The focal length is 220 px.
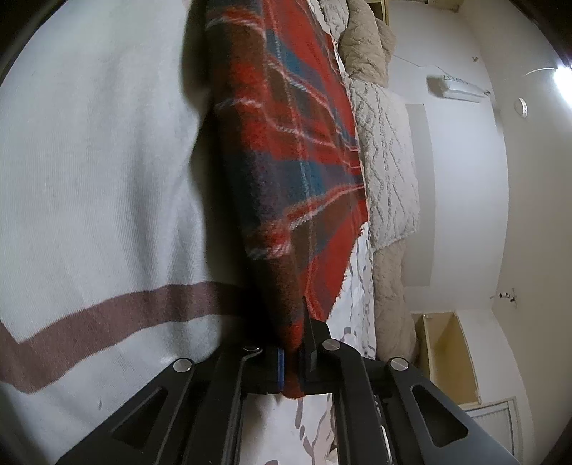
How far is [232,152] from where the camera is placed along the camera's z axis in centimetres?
6.8

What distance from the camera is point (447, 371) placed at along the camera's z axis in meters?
1.042

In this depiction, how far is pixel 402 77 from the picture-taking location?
3.126ft

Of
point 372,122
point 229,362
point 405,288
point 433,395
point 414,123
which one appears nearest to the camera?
point 433,395

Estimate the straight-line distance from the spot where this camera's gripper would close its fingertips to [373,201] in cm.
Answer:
79.0

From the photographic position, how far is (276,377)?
0.065 m

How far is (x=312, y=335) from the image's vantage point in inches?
3.40

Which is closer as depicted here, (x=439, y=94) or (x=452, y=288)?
(x=439, y=94)

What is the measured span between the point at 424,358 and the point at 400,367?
1.529 meters

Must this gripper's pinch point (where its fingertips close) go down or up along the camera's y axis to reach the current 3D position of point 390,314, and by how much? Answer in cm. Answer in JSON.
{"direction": "down", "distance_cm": 34.6}

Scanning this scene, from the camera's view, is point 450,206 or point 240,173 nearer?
point 240,173

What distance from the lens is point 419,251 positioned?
1345mm

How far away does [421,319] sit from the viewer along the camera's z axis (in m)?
1.376

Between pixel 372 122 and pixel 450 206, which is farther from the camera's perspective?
pixel 450 206

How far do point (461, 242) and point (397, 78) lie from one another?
3.873ft

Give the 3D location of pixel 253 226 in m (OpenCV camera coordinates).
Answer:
(-0.011, -0.006, 0.073)

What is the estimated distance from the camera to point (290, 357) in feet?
0.270

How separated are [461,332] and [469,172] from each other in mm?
1062

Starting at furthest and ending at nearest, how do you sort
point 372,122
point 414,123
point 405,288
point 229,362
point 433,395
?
point 405,288 → point 414,123 → point 372,122 → point 229,362 → point 433,395

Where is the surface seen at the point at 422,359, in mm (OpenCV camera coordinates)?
(904, 773, 1116)

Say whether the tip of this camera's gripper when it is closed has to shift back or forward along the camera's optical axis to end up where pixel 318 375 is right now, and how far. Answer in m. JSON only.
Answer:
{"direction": "back", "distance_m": 0.062}

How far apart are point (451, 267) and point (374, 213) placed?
3.290 feet

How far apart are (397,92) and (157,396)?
5.165ft

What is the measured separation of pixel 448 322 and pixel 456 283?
307mm

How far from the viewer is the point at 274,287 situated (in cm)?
7.8

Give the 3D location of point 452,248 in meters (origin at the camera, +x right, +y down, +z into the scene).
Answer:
(1.161, 0.029, 1.231)

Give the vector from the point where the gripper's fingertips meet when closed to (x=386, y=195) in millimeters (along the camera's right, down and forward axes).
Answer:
(413, -239, 711)
